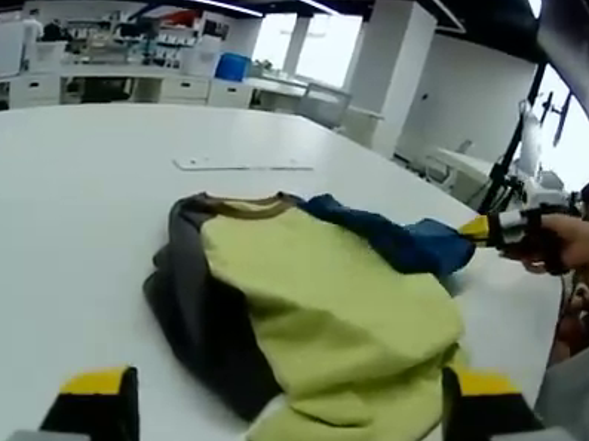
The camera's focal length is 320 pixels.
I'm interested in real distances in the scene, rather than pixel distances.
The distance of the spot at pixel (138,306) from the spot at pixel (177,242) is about 7 centimeters.
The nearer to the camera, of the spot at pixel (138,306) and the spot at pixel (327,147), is the spot at pixel (138,306).
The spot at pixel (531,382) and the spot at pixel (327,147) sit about 79 centimeters from each other.
